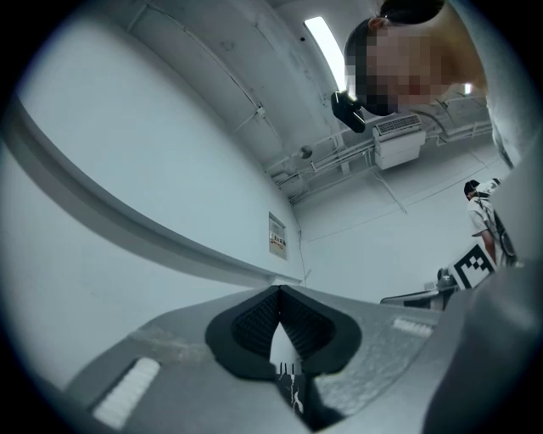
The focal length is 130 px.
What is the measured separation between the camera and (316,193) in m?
2.43

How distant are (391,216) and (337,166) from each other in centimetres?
130.2

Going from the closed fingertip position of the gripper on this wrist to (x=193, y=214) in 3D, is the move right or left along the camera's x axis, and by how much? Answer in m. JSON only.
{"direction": "left", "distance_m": 0.483}

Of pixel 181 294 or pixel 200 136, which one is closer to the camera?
pixel 181 294

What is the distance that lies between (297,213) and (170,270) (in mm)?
2180

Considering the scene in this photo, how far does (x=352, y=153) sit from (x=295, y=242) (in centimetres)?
175.8

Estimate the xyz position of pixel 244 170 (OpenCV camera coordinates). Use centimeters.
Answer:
(-33.7, -56.2, 140.0)

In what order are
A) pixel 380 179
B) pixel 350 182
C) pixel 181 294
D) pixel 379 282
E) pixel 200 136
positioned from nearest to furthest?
pixel 181 294, pixel 200 136, pixel 379 282, pixel 380 179, pixel 350 182

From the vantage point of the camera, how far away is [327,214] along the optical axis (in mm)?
2107

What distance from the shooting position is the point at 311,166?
196.0cm

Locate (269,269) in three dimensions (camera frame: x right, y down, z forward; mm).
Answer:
(-44, 472, 1147)

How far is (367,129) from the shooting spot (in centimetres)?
164.5

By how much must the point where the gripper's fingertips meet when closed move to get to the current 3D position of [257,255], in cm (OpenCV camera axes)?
(-15.0, 25.8, 96.2)

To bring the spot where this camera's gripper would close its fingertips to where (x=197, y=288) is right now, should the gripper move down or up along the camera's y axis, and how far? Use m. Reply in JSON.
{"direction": "down", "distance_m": 0.380}

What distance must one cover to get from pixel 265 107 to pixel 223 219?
1.67 m

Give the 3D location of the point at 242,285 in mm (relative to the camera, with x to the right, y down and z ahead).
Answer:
(-269, 558, 998)

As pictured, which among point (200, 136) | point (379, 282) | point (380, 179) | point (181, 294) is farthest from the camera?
point (380, 179)

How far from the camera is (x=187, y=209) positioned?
0.66 metres

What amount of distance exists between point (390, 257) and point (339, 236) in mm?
782

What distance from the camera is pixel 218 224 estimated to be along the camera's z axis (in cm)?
82.5

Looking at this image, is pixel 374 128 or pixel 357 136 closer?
pixel 374 128

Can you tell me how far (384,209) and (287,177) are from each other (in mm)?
1649

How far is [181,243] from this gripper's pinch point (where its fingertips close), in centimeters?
80.7

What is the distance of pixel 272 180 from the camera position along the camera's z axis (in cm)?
212.3

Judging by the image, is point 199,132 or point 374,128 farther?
point 374,128

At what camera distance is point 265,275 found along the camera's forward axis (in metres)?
1.32

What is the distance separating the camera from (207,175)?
34.41 inches
